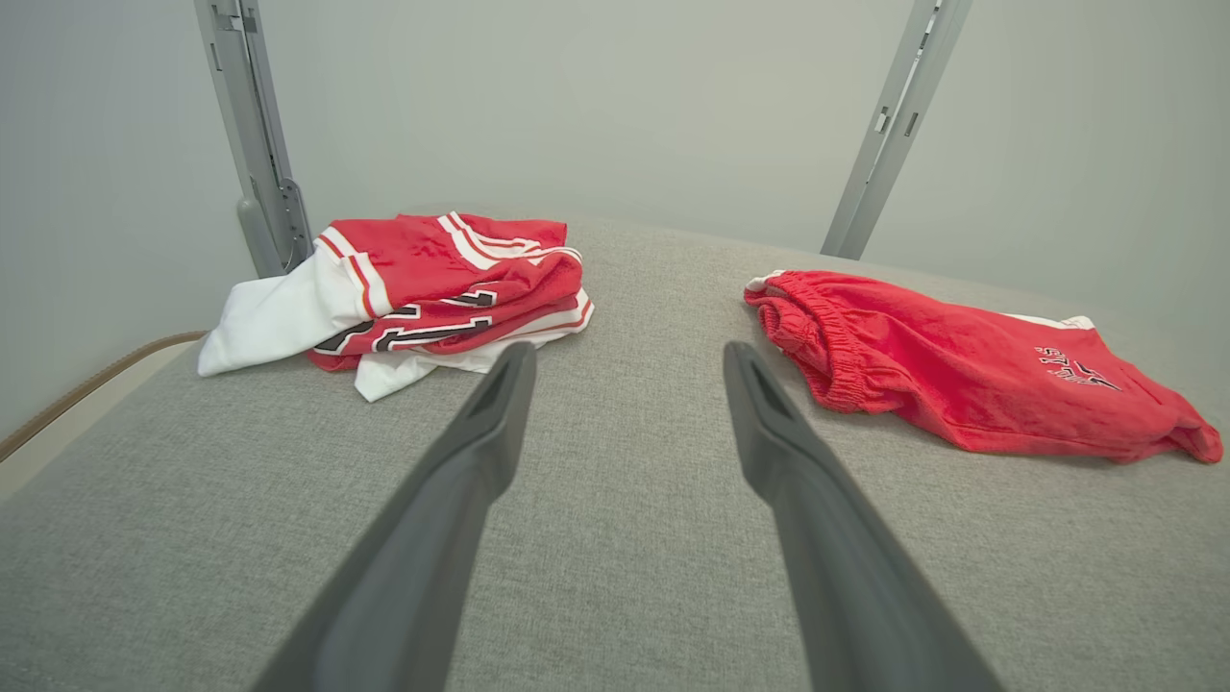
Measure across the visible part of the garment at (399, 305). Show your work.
Real span ≈ 22.3 cm
Opposite edges: (221, 320), (583, 290)
Span in the image = √((583 - 221)² + (320 - 290)²) = 363 px
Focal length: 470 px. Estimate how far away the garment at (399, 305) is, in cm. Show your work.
Distance from the camera = focal length · real span / span in the image = 470 · 22.3 / 363 = 28.9 cm
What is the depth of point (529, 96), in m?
0.742
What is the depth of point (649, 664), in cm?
18.0
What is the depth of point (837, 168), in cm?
76.3
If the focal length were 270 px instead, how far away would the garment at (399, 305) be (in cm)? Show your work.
Distance from the camera = focal length · real span / span in the image = 270 · 22.3 / 363 = 16.6 cm
